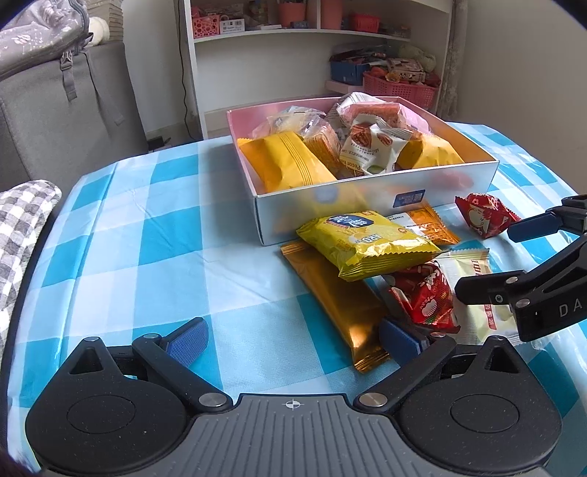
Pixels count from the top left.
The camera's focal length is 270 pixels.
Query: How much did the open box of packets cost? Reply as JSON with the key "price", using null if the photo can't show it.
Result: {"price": null}
Query: I'm trying to tell which is farther from the camera, the spot at pixel (155, 358) or the yellow packet at (367, 242).
Result: yellow packet at (367, 242)
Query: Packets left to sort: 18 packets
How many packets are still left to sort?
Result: There are 18 packets left to sort.
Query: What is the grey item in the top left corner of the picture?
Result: a grey fabric bag
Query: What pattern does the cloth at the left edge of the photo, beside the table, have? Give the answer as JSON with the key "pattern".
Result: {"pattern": "checked"}
